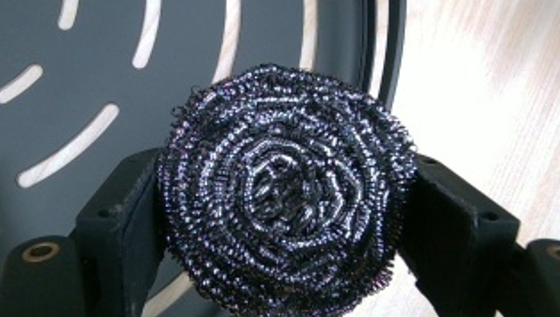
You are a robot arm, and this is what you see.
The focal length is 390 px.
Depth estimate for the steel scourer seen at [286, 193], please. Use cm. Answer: It's roughly 8.1 cm from the lens.
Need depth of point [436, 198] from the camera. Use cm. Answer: Around 8.3 cm.
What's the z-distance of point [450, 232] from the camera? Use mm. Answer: The depth is 78 mm.
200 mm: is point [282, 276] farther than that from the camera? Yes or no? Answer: No
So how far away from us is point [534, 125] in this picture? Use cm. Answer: It's about 22.2 cm away.
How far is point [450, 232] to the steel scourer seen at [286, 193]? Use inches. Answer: Close to 1.3 in.
